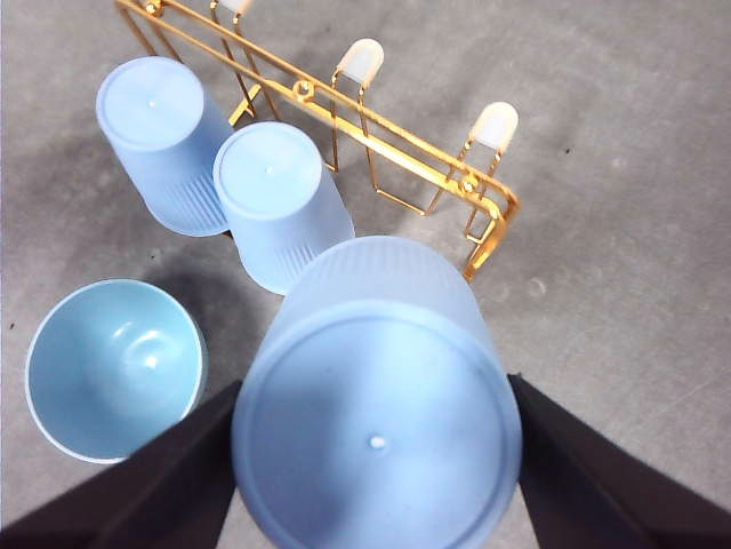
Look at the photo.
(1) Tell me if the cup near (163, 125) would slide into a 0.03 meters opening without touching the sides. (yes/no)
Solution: No.
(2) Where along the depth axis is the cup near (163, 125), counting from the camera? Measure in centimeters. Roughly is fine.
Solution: 28 centimeters.
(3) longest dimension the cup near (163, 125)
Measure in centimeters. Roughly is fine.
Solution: 12 centimeters.
